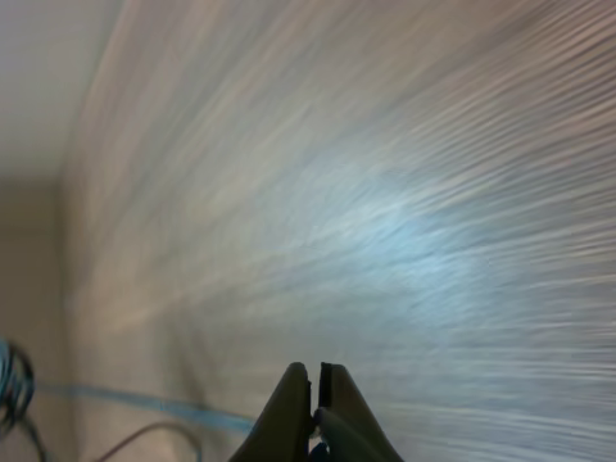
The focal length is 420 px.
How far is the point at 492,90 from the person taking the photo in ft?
0.507

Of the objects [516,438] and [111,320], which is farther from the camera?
[111,320]

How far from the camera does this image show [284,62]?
25.5 cm

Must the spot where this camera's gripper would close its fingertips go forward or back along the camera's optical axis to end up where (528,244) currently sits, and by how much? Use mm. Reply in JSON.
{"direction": "forward", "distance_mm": 51}

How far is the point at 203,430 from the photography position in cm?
36.3

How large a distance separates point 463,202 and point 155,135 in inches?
13.77

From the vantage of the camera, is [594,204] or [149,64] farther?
[149,64]

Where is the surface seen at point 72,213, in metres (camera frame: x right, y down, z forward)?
(-0.429, -0.032, 0.769)

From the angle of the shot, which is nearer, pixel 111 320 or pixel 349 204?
pixel 349 204

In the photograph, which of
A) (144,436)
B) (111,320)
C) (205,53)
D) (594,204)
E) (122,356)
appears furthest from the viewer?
(111,320)

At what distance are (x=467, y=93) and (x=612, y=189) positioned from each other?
64mm

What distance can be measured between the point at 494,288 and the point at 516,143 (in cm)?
5.4

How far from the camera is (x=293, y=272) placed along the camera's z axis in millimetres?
255

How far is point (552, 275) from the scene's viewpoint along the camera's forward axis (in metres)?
0.140

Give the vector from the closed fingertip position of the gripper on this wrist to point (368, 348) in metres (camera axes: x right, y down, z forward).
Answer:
(0.028, 0.024, 0.113)

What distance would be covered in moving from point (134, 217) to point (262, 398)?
0.296 m

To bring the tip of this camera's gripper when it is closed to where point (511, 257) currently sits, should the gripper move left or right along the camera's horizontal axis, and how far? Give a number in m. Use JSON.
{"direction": "right", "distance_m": 0.073}

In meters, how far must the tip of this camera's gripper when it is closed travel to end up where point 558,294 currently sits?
0.095

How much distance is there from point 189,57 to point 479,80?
27.8 cm

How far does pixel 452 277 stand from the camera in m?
0.170

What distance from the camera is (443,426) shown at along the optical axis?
0.175 meters

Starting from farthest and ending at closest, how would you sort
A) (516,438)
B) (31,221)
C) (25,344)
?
(31,221)
(25,344)
(516,438)

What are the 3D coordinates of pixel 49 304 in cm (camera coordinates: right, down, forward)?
(-54.5, 15.5, 88.9)

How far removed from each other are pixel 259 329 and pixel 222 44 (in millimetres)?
211

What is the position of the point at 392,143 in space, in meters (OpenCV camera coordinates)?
(0.039, -0.041, 0.192)

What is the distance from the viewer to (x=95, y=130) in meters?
0.616

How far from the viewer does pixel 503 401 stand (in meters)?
0.155
